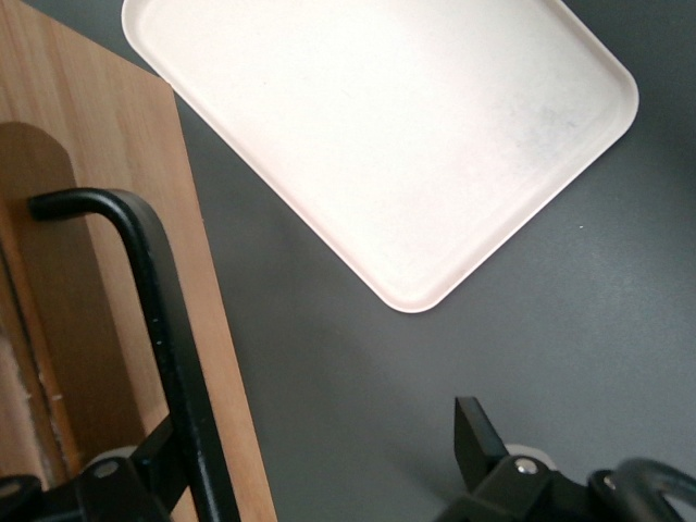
Input: From the camera, how far is the spot at pixel (172, 77) in centimeters?
Output: 37.5 cm
Input: Tell me the distance from the viewpoint to the spot at pixel (294, 376). (in centimeters)
Output: 41.1 cm
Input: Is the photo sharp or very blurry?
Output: Fairly sharp
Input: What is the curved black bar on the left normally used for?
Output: It is normally used as a handle for gripping and pulling something.
Input: Is the spot at pixel (351, 106) at a shallower depth than the handle seen at (163, 315)?
Output: Nope
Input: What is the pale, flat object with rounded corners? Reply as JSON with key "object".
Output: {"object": "tray"}
